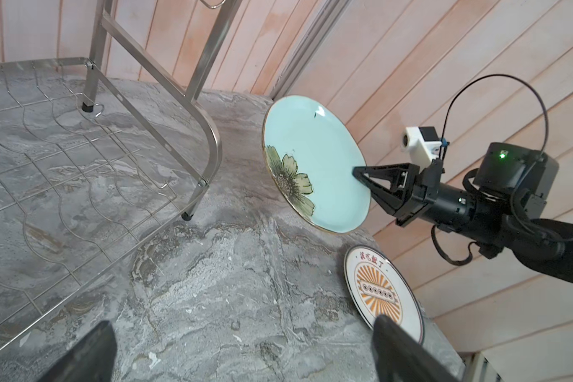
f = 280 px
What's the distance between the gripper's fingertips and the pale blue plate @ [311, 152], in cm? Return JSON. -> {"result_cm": 34.8}
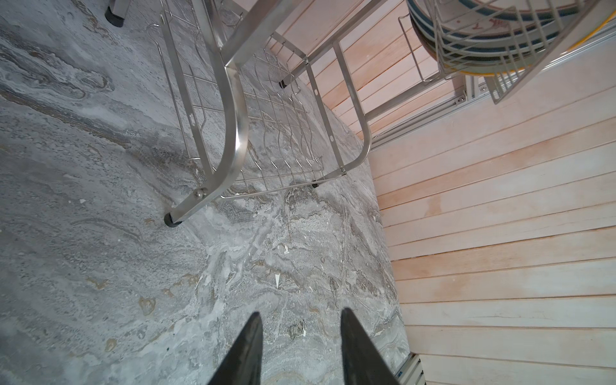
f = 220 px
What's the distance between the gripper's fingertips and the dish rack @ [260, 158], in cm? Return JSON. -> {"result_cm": 30.4}
